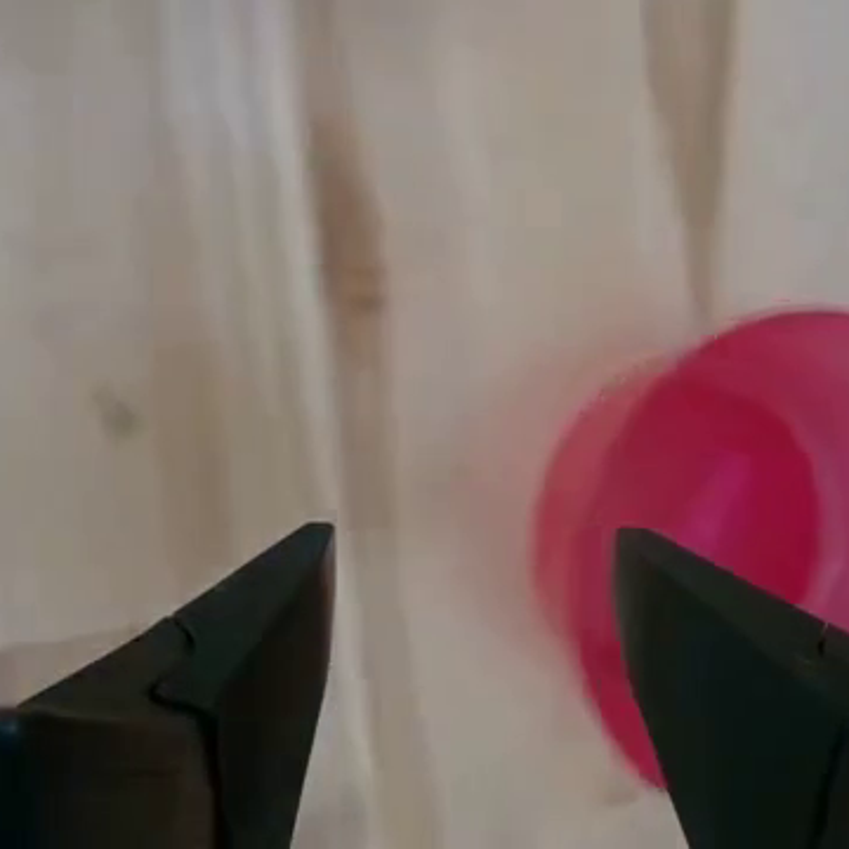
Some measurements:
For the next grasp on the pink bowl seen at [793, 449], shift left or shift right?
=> Right.
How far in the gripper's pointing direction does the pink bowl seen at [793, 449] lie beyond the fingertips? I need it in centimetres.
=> 11 centimetres.
